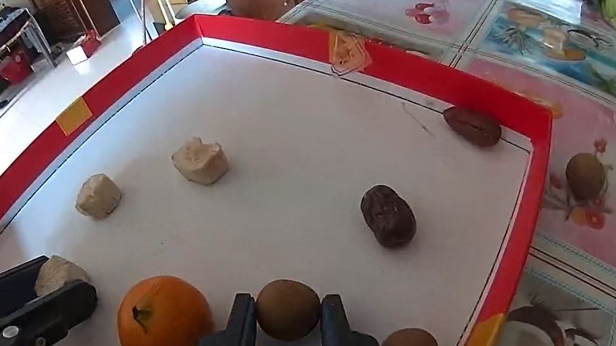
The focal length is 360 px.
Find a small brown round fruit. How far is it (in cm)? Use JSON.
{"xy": [288, 309], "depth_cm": 11.3}
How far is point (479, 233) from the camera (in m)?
0.14
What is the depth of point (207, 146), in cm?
17.0
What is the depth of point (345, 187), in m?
0.16
